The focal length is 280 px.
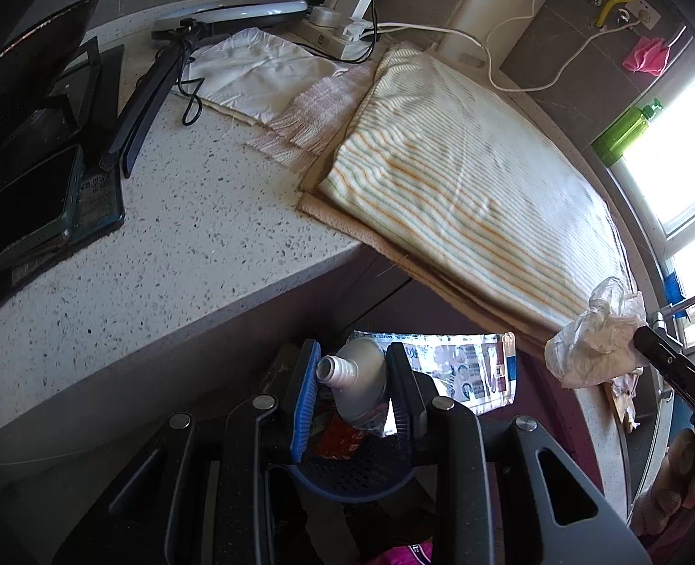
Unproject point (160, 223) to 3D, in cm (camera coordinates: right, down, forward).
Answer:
(-12.3, -3.8, 15.1)

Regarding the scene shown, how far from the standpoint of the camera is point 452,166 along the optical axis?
0.244m

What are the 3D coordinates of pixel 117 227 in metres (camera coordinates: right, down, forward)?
(-0.154, -0.036, 0.138)

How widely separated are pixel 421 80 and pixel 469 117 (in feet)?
0.303

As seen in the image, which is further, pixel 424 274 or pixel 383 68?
pixel 383 68

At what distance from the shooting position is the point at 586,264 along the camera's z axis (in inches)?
10.49

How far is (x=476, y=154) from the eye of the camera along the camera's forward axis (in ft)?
0.913

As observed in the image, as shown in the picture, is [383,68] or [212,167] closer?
[212,167]

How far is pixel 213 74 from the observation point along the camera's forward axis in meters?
0.217

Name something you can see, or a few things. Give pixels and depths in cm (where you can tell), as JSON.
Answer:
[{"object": "silver toothpaste tube", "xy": [459, 369], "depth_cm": 15.1}, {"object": "white cloth", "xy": [255, 82], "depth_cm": 22.7}, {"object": "power strip", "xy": [341, 29]}, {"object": "speckled countertop", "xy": [167, 245], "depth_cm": 14.8}, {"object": "red wrapper", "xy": [339, 439], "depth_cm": 49.0}, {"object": "dark blue mesh basket", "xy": [350, 481]}]

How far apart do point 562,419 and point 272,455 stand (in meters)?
0.350

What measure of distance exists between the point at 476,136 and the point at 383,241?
0.233m

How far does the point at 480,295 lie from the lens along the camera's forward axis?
8.57 inches

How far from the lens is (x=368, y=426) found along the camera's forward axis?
0.341ft

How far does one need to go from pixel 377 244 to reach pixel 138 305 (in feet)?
0.537

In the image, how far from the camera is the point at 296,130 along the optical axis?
209 millimetres

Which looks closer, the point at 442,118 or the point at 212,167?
the point at 212,167

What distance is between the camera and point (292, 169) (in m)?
0.198
